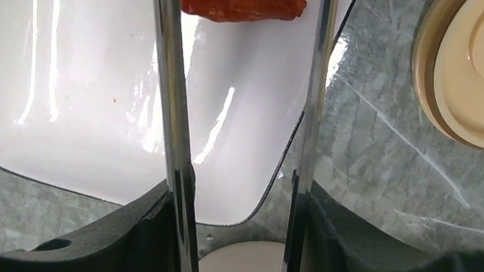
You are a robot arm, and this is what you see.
the white plate at (57, 25) from gripper fingertips: 11.6 centimeters
